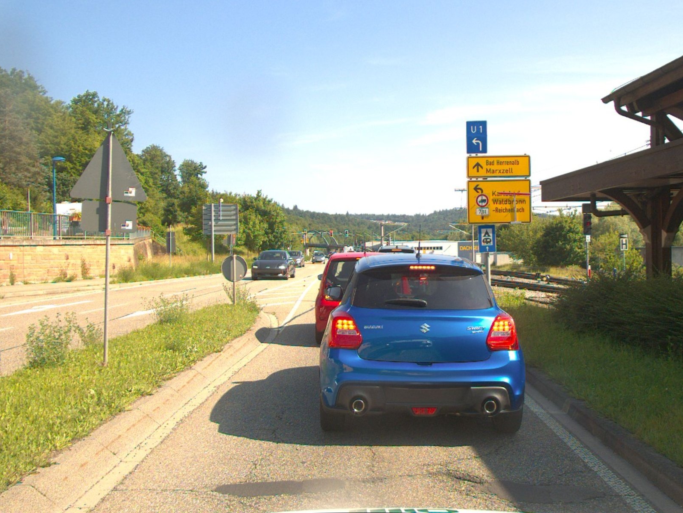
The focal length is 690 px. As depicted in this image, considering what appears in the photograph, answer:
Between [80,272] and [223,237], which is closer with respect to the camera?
[80,272]

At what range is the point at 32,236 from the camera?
2709cm

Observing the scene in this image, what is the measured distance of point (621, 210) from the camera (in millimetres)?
13589

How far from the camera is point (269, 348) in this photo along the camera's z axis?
10.8 metres

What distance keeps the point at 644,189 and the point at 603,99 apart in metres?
1.85

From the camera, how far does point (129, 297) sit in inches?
876

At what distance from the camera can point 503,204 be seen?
19.3 m

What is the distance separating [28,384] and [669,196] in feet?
37.1

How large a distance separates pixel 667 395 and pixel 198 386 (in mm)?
4818

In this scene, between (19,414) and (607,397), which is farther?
(607,397)

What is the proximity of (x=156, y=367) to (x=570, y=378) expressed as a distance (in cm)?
446

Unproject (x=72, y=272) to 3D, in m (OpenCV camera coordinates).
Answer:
(-11.50, 0.64, 29.99)

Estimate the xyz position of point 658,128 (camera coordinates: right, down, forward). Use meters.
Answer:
(6.09, -2.33, 13.00)

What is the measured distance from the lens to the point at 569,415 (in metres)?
6.53

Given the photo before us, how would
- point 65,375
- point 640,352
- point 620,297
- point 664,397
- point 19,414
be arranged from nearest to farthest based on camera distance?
point 19,414
point 664,397
point 65,375
point 640,352
point 620,297

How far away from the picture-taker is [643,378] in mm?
7104

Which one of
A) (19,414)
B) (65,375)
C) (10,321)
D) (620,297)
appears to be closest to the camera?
(19,414)

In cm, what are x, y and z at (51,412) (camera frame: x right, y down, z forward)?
(-231, 118, 558)

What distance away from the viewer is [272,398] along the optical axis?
7195 mm

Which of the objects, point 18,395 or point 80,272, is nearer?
point 18,395

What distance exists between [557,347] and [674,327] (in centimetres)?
153

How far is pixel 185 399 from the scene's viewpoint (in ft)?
22.9

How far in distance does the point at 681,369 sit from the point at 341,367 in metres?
4.61
